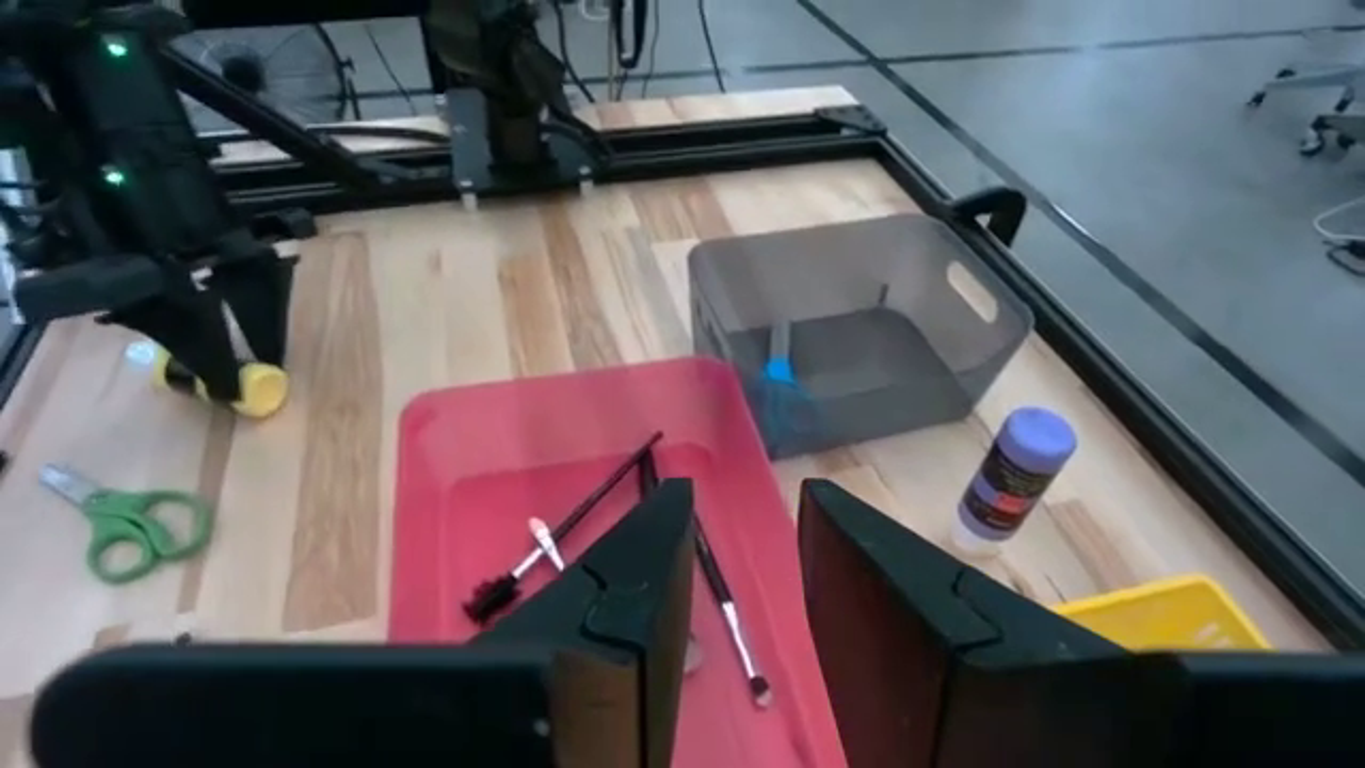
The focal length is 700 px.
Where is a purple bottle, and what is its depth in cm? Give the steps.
Location: (1035, 440)
Endpoints: (982, 466), (1039, 498)
Apparent size = √((1039 - 982)² + (498 - 466)²) = 65 px
Actual size ≈ 3.1 cm
Distance from the camera = focal length × actual size / apparent size = 700 × 3.1 / 65 = 33.4 cm
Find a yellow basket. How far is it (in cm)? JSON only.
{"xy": [1174, 615], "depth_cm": 33.5}
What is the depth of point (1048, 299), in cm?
55.0
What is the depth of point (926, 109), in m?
2.899
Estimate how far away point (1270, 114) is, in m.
3.006
